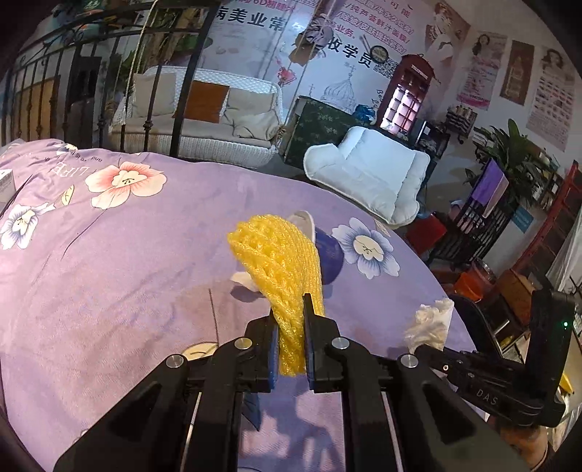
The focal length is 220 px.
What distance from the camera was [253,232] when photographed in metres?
0.105

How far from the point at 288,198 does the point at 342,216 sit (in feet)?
0.376

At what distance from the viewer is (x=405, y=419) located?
4.4 cm

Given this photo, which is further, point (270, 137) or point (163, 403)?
point (270, 137)

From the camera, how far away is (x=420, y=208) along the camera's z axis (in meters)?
2.614

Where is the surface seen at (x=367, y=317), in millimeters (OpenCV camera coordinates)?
(101, 98, 275)

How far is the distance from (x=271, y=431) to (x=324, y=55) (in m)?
2.798

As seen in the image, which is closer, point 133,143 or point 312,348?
point 312,348

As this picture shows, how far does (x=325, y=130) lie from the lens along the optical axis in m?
1.992

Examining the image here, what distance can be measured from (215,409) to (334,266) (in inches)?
9.19

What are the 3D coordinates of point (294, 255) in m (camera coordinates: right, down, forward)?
(0.001, 0.006, 0.113)

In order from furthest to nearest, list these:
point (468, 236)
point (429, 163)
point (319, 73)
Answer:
point (429, 163), point (319, 73), point (468, 236)

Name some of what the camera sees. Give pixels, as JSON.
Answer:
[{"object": "yellow foam fruit net", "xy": [280, 261]}]

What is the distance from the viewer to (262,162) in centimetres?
126.8

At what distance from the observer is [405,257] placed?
42.1cm

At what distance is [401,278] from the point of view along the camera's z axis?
36.5 cm

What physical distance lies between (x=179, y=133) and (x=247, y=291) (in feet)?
2.314

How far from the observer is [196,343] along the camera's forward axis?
17.7cm
